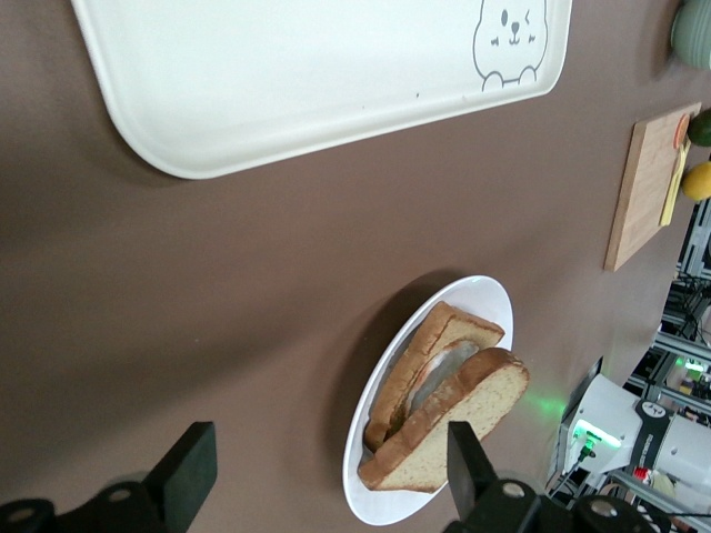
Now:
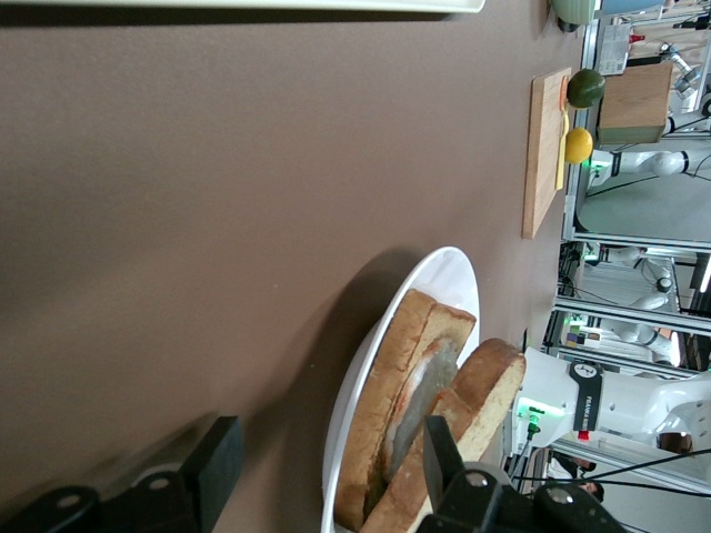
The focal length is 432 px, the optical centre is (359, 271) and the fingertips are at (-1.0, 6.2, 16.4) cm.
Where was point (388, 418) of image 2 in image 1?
[410, 384]
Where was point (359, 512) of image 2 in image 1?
[381, 440]
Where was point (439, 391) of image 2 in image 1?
[450, 375]
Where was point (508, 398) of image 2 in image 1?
[508, 395]
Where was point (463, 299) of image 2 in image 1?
[498, 315]
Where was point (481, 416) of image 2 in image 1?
[473, 398]
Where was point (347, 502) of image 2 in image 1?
[374, 433]
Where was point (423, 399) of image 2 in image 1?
[440, 378]
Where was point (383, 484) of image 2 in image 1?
[401, 429]
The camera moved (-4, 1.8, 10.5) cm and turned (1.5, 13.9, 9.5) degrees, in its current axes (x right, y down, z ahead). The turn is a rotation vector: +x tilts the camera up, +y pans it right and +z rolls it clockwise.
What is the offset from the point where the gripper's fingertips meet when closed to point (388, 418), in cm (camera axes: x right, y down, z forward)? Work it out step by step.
In image 1: (410, 384)
Lens distortion: small
Corrected for the turn = (410, 384) rotated by (-1.5, -13.9, -9.5) degrees = (324, 394)
Shift in x = 324 - 388 = -64 px
Pixels from centre = 324 - 359 = -35 px
Depth = (focal length · move right - pixels from centre · move ahead) / shift = (432 · (-4) - (-35) · 10.5) / (-64) = (-1728 - (-367.5)) / (-64) = -1360.5 / (-64) = 21.3 cm
Right of the camera = (x - centre x) · depth / focal length = (388 - 359) · 21.3 / 432 = 1.4 cm
Down from the camera = (y - centre y) · depth / focal length = (418 - 271) · 21.3 / 432 = 7.2 cm
Offset = (right, down, depth) - fingertips = (1.4, 7.2, 21.3) - (-1.0, 6.2, 16.4) = (2.4, 1.0, 4.9) cm
Would closing now pinch that exact spot? no
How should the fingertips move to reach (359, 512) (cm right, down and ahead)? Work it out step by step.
In image 1: (381, 440)
Lens distortion: small
Corrected for the turn = (381, 440) rotated by (-1.5, -13.9, -9.5) degrees = (305, 458)
Shift in x = 305 - 359 = -54 px
Pixels from centre = 305 - 359 = -54 px
Depth = (focal length · move right - pixels from centre · move ahead) / shift = (432 · (-4) - (-54) · 10.5) / (-54) = (-1728 - (-567)) / (-54) = -1161 / (-54) = 21.5 cm
Right of the camera = (x - centre x) · depth / focal length = (359 - 359) · 21.5 / 432 = 0.0 cm
Down from the camera = (y - centre y) · depth / focal length = (512 - 271) · 21.5 / 432 = 12.0 cm
Offset = (right, down, depth) - fingertips = (0.0, 12.0, 21.5) - (-1.0, 6.2, 16.4) = (1.0, 5.8, 5.1) cm
Would closing now pinch that exact spot? no
